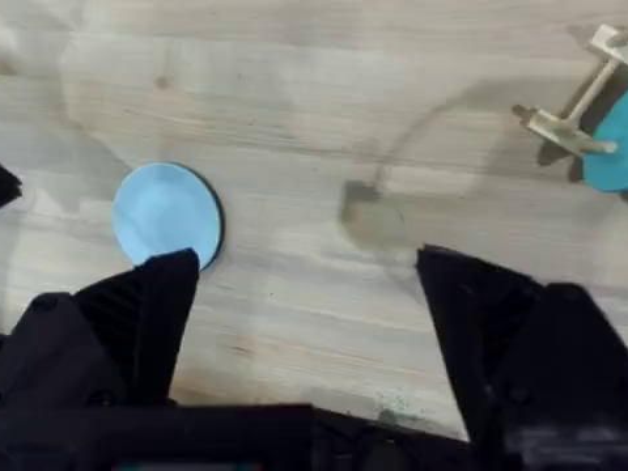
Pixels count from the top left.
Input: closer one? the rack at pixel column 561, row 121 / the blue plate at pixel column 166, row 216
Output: the rack
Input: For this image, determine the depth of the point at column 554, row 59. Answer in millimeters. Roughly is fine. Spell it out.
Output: three hundred sixty-one millimetres
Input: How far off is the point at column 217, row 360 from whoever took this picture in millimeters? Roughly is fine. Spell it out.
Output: four hundred eighty-four millimetres
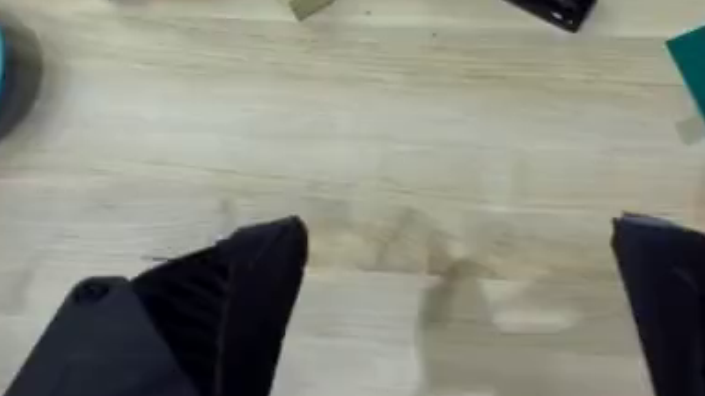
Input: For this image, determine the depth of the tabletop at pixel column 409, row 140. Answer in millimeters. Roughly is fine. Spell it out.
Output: four hundred seventy-eight millimetres
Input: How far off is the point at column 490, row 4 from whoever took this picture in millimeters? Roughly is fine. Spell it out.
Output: four hundred eighty-nine millimetres
